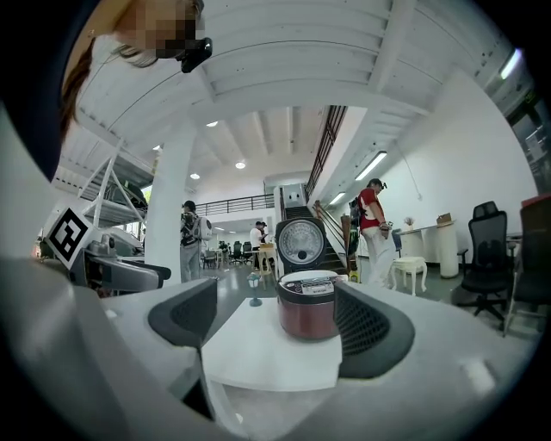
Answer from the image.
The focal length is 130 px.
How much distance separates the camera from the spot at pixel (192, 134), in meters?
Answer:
1.327 m from the camera.
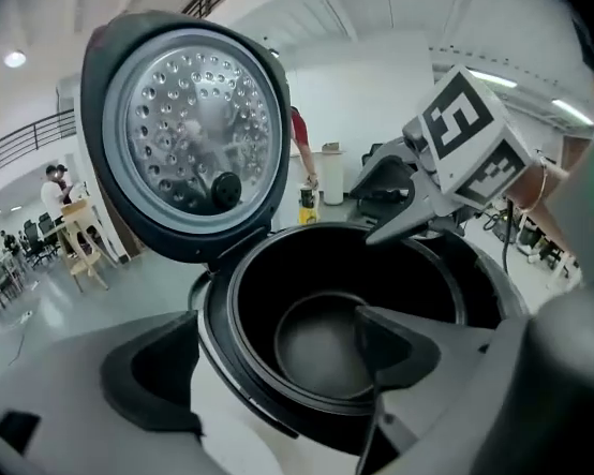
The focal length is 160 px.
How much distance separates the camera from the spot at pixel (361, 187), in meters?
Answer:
0.225 m from the camera.
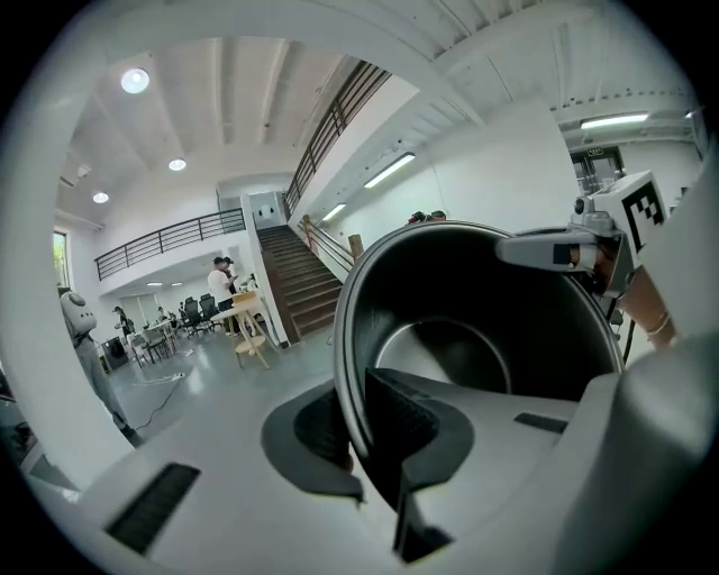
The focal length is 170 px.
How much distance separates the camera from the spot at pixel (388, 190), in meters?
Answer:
3.210 m from the camera.
